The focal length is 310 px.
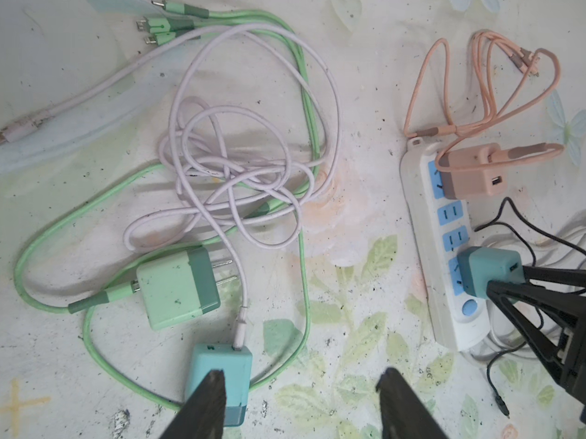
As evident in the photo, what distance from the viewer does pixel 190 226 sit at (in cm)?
23.1

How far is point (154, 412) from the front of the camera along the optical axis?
0.742 feet

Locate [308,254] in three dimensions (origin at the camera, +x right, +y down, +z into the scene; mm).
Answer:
(14, 28, 271)

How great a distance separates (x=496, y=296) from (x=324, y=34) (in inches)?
10.39

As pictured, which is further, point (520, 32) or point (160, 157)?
point (520, 32)

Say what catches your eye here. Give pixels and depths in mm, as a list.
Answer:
- strip (429,232): 296 mm
- green charger (179,292): 208 mm
- light blue charger (241,366): 223 mm

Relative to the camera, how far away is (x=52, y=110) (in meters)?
0.20

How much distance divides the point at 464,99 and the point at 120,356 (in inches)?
15.74

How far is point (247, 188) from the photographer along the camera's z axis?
24.9 cm

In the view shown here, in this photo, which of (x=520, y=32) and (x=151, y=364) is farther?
(x=520, y=32)

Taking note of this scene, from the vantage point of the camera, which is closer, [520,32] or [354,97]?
[354,97]

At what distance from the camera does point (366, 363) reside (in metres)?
0.29

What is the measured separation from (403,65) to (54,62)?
0.29m

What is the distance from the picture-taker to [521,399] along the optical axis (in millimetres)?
377

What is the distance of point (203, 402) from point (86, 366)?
0.584 ft

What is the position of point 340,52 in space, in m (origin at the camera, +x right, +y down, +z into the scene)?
(0.044, -0.146, 0.285)

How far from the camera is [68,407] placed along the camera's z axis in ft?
0.68

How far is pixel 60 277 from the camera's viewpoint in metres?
0.21
